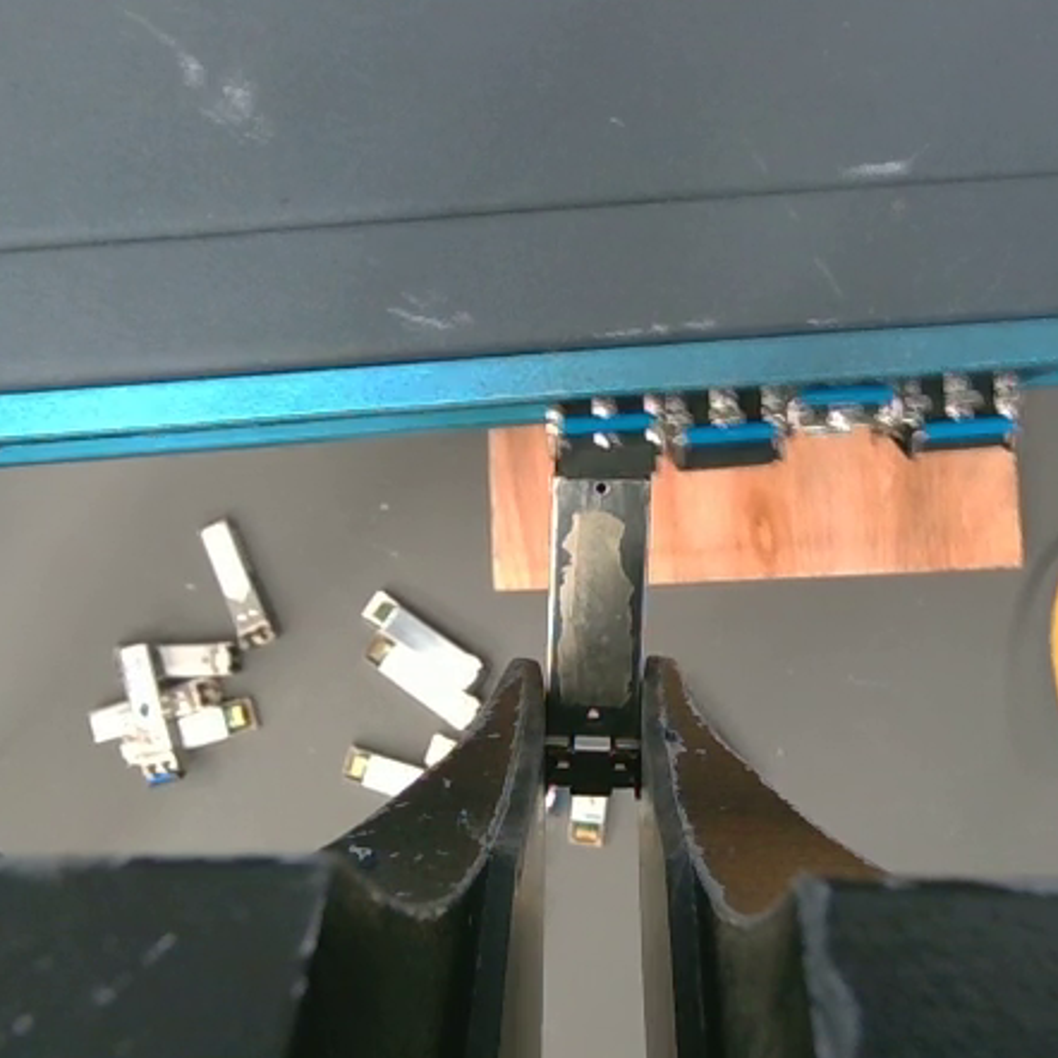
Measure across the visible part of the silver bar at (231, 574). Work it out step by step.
Actual span ≈ 5.6 cm
Opposite edges: (212, 526), (260, 646)
Apparent span = √((260 − 212)² + (646 − 526)²) = 129 px
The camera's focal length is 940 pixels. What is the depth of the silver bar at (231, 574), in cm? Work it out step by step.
Depth = focal length × actual span ÷ apparent span = 940 × 5.6 ÷ 129 = 40.8 cm
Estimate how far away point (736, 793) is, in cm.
9.1
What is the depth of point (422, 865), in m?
0.071
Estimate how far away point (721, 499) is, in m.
0.394
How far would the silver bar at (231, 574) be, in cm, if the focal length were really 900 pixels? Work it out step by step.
Depth = focal length × actual span ÷ apparent span = 900 × 5.6 ÷ 129 = 39.1 cm
